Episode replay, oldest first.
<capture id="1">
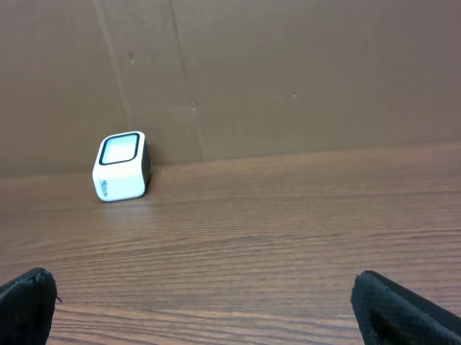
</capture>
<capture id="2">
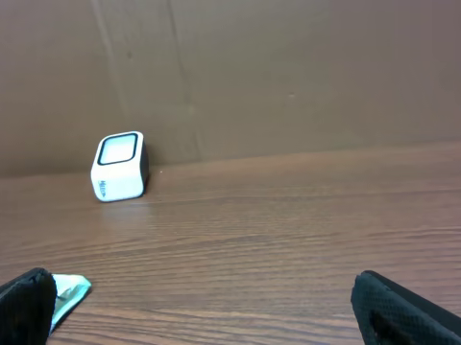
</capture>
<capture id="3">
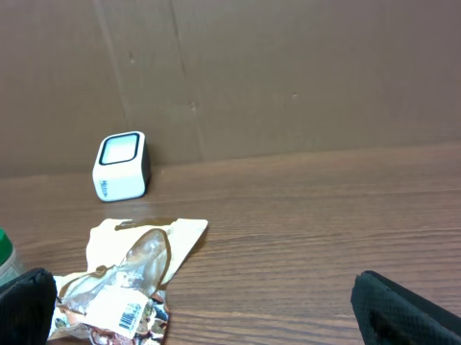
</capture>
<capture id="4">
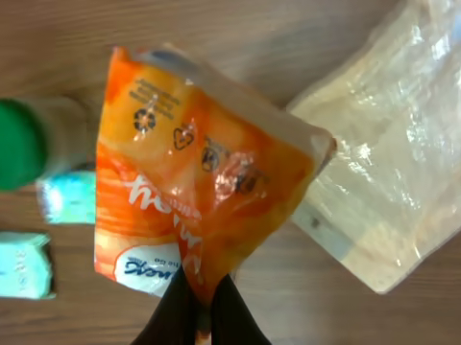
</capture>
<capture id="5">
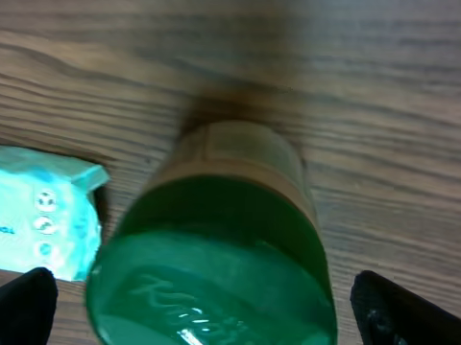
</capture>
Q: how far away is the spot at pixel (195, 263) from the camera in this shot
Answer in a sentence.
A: Along the camera's viewing axis, the spot at pixel (195, 263) is 7 centimetres out.
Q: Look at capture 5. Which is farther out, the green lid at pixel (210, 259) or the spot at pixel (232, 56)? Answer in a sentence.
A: Seen from the camera, of the green lid at pixel (210, 259) and the spot at pixel (232, 56) the further one is the spot at pixel (232, 56).
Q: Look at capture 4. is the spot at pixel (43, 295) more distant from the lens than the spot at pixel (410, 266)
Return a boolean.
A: true
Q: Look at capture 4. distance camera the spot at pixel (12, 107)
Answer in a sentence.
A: Seen from the camera, the spot at pixel (12, 107) lies at a depth of 20 centimetres.
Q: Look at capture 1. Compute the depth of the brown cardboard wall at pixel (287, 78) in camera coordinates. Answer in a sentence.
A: The distance between the lens and the brown cardboard wall at pixel (287, 78) is 57 centimetres.
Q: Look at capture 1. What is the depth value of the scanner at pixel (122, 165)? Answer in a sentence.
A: The scanner at pixel (122, 165) appears at a camera distance of 54 centimetres.
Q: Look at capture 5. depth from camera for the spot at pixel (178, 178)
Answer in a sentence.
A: The distance from the camera to the spot at pixel (178, 178) is 9 centimetres.
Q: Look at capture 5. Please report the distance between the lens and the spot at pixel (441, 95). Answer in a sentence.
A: Along the camera's viewing axis, the spot at pixel (441, 95) is 13 centimetres out.
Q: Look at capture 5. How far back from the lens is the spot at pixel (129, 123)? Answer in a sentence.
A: Looking through the camera, the spot at pixel (129, 123) is about 15 centimetres away.
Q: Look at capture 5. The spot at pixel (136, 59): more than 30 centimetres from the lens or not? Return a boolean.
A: false
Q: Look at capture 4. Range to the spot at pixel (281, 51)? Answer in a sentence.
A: The spot at pixel (281, 51) lies at roughly 24 centimetres from the camera.
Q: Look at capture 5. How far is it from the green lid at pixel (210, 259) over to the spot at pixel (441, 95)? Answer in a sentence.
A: distance from the green lid at pixel (210, 259) to the spot at pixel (441, 95) is roughly 12 centimetres
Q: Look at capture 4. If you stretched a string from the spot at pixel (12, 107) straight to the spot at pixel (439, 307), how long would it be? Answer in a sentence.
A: The spot at pixel (12, 107) and the spot at pixel (439, 307) sit about 37 centimetres from each other.
